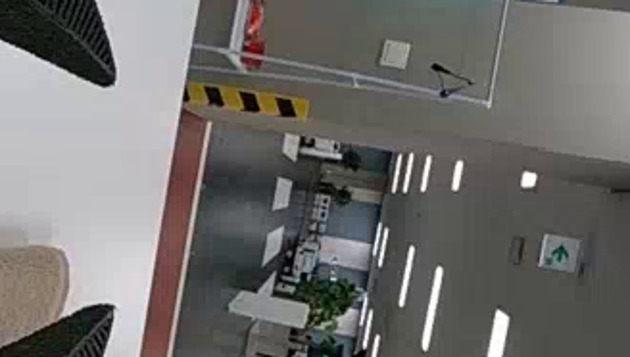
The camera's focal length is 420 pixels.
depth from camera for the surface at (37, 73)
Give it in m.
about 0.28 m

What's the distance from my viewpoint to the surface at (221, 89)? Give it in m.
about 2.08 m

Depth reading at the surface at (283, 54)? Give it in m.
about 2.08 m

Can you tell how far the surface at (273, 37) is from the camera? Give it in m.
about 2.09 m

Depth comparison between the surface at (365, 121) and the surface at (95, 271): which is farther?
the surface at (365, 121)

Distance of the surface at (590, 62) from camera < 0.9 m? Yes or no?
no

